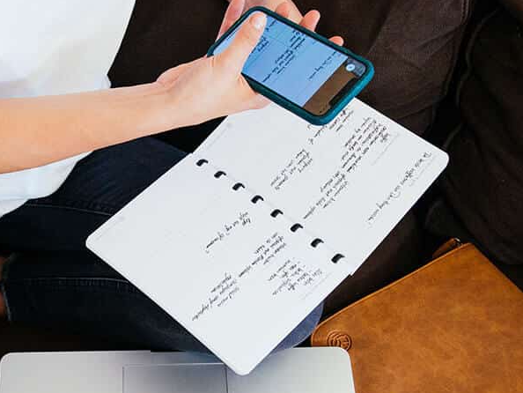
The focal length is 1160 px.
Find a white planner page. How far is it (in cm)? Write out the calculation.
Location: (220, 260)
Opposite edges: (121, 211), (313, 307)
Apparent span = √((313 - 121)² + (307 - 211)²) = 215 px
Real span ≈ 20.2 cm
Depth = focal length × real span / apparent span = 1160 × 20.2 / 215 = 109.0 cm
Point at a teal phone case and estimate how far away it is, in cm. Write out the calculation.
Location: (281, 98)
Opposite edges: (224, 33), (351, 98)
Apparent span = √((351 - 224)² + (98 - 33)²) = 143 px
Real span ≈ 13.1 cm
Depth = focal length × real span / apparent span = 1160 × 13.1 / 143 = 106.3 cm
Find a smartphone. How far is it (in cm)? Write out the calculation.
Location: (300, 67)
Opposite edges: (224, 32), (355, 95)
Apparent span = √((355 - 224)² + (95 - 32)²) = 145 px
Real span ≈ 13.5 cm
Depth = focal length × real span / apparent span = 1160 × 13.5 / 145 = 108.0 cm
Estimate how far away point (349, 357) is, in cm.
116.5
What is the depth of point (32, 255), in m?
1.284
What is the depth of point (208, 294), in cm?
107.0
